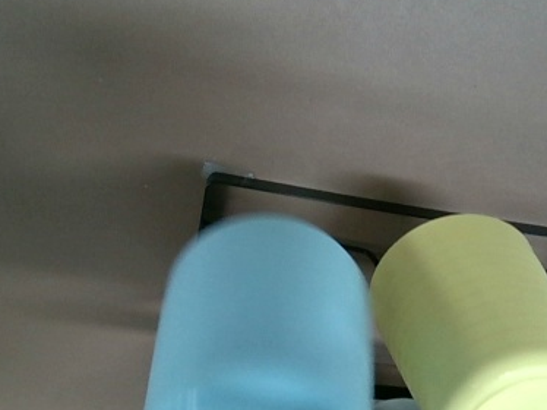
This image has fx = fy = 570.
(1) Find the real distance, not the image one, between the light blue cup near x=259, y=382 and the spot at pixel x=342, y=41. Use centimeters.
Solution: ~20.6 cm
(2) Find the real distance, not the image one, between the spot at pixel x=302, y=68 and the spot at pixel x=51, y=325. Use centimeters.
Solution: ~21.0 cm
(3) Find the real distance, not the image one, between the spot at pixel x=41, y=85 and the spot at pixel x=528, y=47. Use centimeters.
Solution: ~25.1 cm
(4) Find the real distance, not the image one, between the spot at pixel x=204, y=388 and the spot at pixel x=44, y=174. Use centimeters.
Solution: ~21.4 cm
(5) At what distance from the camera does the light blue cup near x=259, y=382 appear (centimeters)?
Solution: ~13.0 cm
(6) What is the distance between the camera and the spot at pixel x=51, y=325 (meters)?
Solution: ~0.341 m
